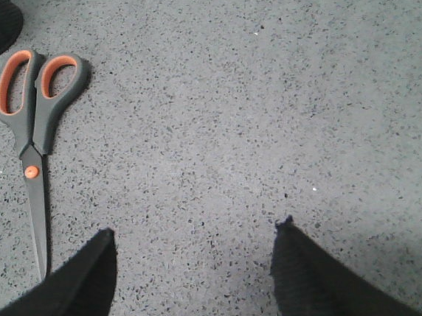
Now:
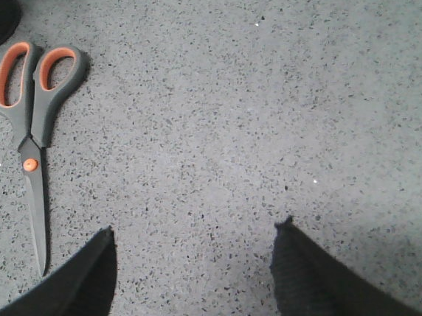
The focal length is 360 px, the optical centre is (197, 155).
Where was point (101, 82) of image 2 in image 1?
[102, 89]
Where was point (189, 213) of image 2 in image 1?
[190, 221]
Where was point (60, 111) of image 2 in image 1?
[62, 119]
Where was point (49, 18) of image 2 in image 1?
[51, 26]
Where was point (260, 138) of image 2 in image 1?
[259, 146]
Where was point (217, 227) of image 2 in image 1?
[217, 234]
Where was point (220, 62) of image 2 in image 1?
[220, 71]
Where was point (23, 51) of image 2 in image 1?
[25, 59]
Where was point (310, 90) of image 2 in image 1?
[309, 99]
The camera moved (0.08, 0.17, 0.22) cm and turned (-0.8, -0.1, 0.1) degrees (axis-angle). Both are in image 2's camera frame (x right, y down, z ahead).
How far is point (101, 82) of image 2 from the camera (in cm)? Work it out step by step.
In image 1: (102, 89)
Lens distortion: small
Corrected for the turn = (102, 89) rotated by (0.8, 0.1, -0.1) degrees = (102, 84)
Shift in y = 84 - 82 = 2 px, too small to triangulate
Depth by eye ≈ 30.4 cm
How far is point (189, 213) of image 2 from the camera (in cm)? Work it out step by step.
In image 1: (190, 221)
Lens distortion: small
Corrected for the turn = (190, 221) rotated by (0.8, 0.1, -0.1) degrees = (191, 216)
Shift in y = 216 - 213 = 3 px, too small to triangulate
Depth by eye ≈ 24.4 cm
